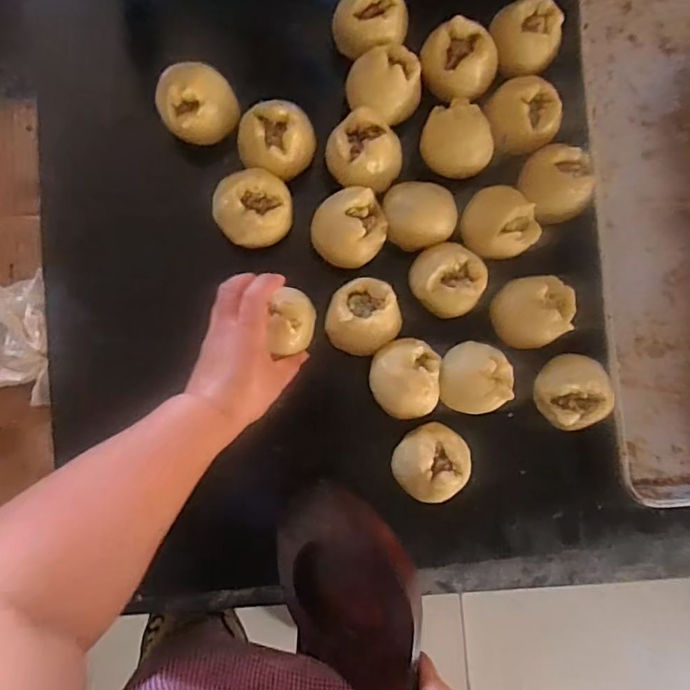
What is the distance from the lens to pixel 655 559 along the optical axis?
603 mm

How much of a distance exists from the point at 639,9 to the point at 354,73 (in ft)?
1.167

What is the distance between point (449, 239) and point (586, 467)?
297 mm

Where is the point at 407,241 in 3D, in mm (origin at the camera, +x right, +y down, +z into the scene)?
(64, -106, 552)

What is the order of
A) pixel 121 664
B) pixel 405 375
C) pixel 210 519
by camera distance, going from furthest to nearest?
pixel 121 664
pixel 210 519
pixel 405 375

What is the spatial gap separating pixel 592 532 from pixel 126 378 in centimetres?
54.4

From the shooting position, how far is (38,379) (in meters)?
0.524

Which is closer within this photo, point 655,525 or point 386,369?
point 386,369

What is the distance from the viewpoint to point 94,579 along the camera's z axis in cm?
31.8

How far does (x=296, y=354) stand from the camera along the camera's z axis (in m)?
0.515

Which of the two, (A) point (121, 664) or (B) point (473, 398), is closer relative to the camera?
(B) point (473, 398)

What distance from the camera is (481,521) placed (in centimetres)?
57.5

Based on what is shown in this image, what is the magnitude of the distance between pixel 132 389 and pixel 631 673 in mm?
1423

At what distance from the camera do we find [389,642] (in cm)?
47.5

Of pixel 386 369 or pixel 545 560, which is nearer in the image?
pixel 386 369

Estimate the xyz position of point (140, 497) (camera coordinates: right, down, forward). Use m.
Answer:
(-0.142, 0.106, 0.364)

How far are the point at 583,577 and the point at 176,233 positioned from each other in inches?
23.49

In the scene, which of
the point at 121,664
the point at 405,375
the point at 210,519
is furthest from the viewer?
the point at 121,664

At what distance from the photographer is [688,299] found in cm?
61.0

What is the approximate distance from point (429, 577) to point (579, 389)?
258 mm

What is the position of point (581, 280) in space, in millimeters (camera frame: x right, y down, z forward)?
(272, -74, 619)

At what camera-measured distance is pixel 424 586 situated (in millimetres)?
573

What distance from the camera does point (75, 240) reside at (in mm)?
547
